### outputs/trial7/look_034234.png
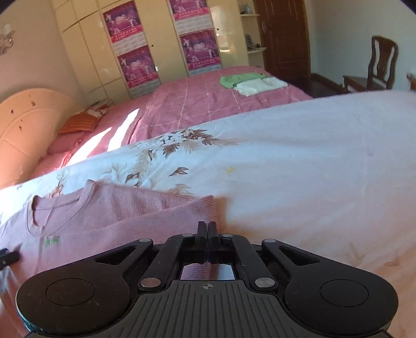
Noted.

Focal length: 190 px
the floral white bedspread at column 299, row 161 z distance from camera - 20 cm
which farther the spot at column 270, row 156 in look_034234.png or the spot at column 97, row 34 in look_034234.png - the spot at column 97, row 34 in look_034234.png
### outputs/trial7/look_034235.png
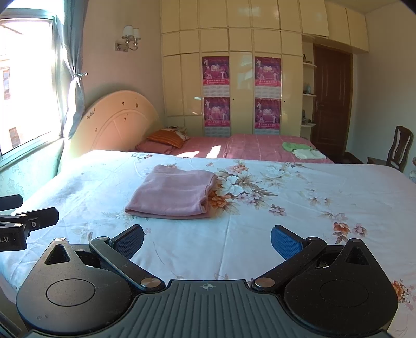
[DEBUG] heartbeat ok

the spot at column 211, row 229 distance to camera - 48 cm
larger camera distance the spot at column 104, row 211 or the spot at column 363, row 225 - the spot at column 104, row 211
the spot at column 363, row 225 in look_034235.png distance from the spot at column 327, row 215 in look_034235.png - 13 cm
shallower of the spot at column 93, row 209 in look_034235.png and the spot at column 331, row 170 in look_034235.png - the spot at column 93, row 209 in look_034235.png
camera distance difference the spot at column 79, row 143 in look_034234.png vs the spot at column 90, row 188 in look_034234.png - 101 cm
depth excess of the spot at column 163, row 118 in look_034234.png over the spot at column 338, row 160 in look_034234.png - 80 cm
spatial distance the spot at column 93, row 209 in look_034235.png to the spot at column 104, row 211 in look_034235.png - 5 cm
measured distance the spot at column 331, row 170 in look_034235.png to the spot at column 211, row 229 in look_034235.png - 63 cm
